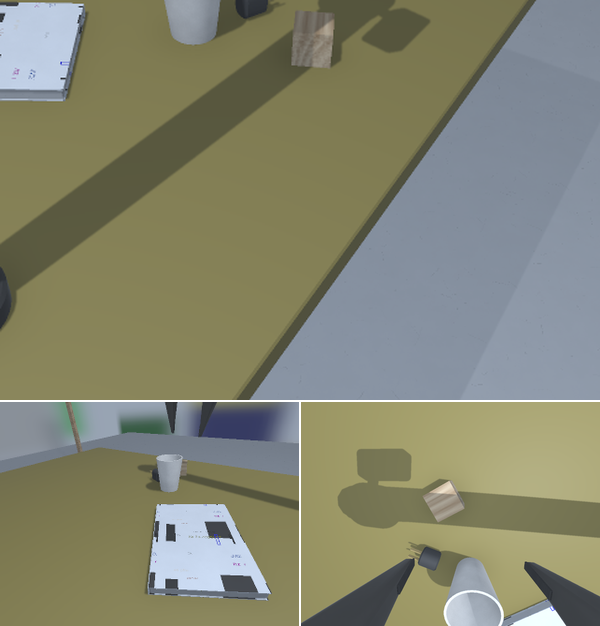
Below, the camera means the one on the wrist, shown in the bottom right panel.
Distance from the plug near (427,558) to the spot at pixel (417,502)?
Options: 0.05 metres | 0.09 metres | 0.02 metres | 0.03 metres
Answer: 0.09 metres
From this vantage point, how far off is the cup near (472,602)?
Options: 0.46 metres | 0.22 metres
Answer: 0.22 metres
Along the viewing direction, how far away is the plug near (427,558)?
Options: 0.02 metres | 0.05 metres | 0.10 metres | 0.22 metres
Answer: 0.22 metres
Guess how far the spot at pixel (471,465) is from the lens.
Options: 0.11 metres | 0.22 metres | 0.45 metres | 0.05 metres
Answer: 0.22 metres
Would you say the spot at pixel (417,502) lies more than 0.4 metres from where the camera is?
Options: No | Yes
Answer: No
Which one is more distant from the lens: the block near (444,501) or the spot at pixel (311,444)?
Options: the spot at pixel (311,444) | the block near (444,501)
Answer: the spot at pixel (311,444)
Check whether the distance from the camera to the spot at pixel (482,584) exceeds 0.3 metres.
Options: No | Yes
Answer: No
